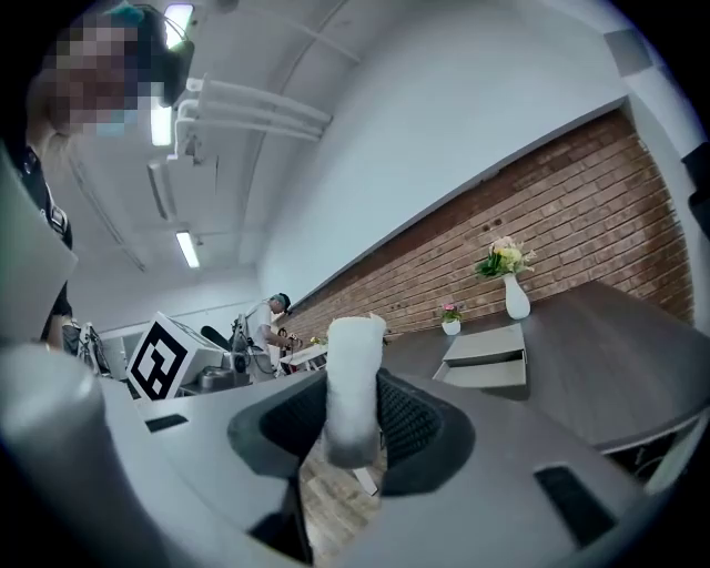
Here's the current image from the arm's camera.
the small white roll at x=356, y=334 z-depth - 0.10 m
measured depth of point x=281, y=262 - 2.39 m
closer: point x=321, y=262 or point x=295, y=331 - Point x=321, y=262
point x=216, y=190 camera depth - 1.76 m
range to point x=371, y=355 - 0.10 m
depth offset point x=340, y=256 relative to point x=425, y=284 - 0.38 m
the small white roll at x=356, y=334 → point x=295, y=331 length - 2.96 m
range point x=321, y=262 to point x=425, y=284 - 1.01 m
